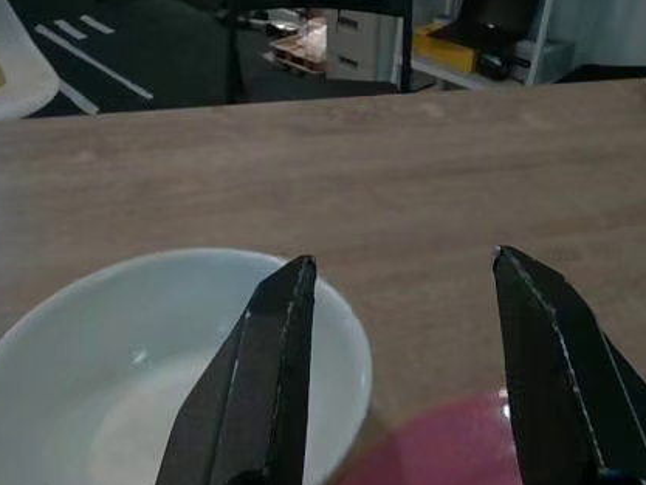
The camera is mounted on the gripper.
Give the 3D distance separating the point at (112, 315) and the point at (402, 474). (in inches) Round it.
6 inches.

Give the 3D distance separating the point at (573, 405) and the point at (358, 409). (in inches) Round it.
6 inches.

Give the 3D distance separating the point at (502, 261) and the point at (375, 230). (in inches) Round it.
12 inches.

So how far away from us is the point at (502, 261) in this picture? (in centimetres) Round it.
11 centimetres.

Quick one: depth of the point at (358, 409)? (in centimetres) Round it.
22 centimetres.

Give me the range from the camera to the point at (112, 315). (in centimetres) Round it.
29 centimetres.

